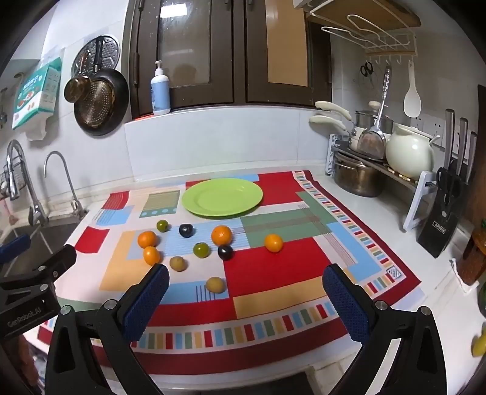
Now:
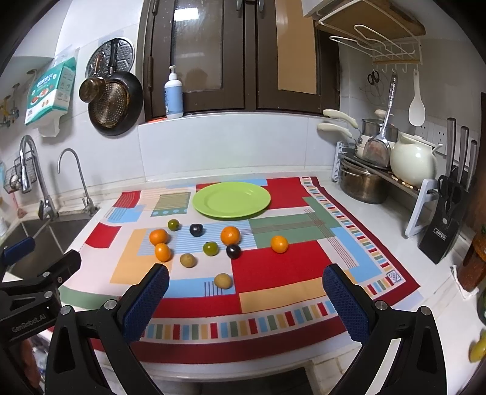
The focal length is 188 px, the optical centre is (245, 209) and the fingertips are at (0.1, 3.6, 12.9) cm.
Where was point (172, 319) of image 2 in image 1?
[164, 328]
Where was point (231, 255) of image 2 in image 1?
[222, 256]
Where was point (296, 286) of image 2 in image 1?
[293, 287]
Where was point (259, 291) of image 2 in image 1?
[254, 294]
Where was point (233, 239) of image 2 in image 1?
[225, 239]
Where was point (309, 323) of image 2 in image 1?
[308, 327]
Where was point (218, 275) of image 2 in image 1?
[210, 279]
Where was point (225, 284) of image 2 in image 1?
[217, 288]
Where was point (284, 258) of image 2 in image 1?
[279, 257]
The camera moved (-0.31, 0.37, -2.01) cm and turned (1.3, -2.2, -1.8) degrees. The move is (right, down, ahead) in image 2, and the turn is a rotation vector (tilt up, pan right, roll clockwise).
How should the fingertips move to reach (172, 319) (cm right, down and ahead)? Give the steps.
In image 1: (164, 328)
Lens distortion: too large to triangulate
Depth by eye ≈ 22.1 cm
Right of the camera ≈ -10.6 cm
Down from the camera ≈ 16.0 cm
Offset = (right, down, depth) - fingertips = (-10.6, 16.0, 22.1) - (0.1, 3.6, 12.9) = (-10.7, 12.4, 9.2) cm
Is that point where the fingertips would close? no
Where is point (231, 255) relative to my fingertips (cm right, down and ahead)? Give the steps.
In image 1: (222, 256)
Lens distortion: small
Without the rotation = (222, 256) rotated by (-1.3, 2.2, 1.8) degrees = (228, 260)
Disparity in y = 260 - 255 = 5 px, too small to triangulate
Depth by eye ≈ 33.1 cm
Right of the camera ≈ -2.7 cm
Down from the camera ≈ 8.4 cm
Offset = (right, down, depth) - fingertips = (-2.7, 8.4, 33.1) - (0.1, 3.6, 12.9) = (-2.8, 4.8, 20.2) cm
Is that point where the fingertips would close? no
